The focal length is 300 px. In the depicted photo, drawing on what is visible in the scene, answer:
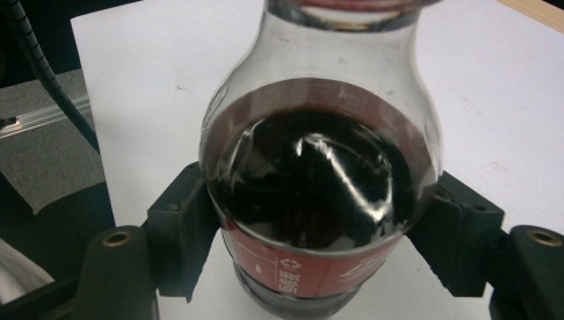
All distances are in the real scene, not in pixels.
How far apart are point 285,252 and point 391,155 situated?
3.6 cm

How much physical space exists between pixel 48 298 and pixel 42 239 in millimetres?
296

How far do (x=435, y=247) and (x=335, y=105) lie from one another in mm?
53

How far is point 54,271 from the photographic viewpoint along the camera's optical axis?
0.886ft

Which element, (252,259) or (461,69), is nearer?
(252,259)

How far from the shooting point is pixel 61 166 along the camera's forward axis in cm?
92.8

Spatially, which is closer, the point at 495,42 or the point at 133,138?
the point at 133,138

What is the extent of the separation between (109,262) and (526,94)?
0.347m

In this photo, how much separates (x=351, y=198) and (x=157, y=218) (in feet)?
0.154

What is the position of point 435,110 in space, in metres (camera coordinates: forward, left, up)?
(0.261, -0.137, 0.044)

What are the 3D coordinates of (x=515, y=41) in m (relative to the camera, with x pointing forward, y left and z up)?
(0.320, -0.256, 0.130)

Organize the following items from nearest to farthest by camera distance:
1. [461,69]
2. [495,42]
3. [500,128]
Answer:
[500,128] → [461,69] → [495,42]

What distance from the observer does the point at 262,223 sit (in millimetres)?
72

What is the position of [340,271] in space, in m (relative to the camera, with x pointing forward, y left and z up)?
(0.079, -0.016, -0.030)

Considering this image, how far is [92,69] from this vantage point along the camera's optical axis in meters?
0.305

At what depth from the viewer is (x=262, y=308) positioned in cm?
17.0

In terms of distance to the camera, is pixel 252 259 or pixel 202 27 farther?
pixel 202 27

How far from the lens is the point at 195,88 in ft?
0.935

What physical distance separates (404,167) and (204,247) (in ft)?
0.198

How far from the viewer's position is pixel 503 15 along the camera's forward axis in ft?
1.150

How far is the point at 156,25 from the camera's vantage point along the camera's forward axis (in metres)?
0.354

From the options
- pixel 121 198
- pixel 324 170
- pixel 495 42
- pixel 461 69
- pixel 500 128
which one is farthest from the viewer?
pixel 495 42

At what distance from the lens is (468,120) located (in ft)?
0.835
